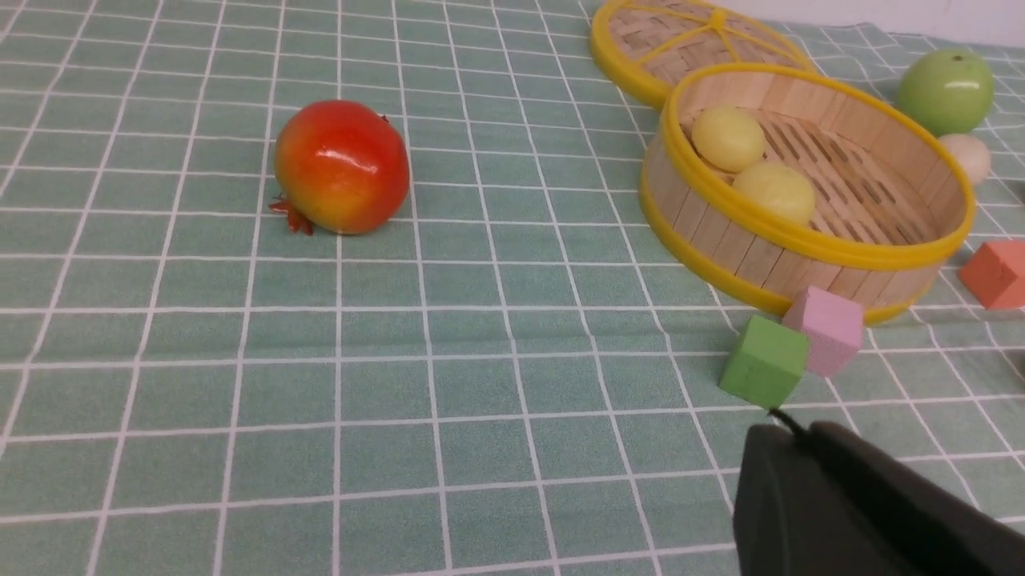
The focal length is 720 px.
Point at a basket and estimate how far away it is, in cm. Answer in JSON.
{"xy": [887, 229], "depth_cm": 50.0}
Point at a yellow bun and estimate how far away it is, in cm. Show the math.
Position in the image: (727, 137)
Edge pixels: (694, 121), (762, 155)
Apparent size = sqrt((762 - 694)**2 + (155 - 121)**2) = 76 px
Actual size ~ 5.3 cm
Depth = focal length * actual size / apparent size = 720 * 5.3 / 76 = 50.2 cm
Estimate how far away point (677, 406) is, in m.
0.397
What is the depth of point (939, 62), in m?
0.627
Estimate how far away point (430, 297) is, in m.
0.419
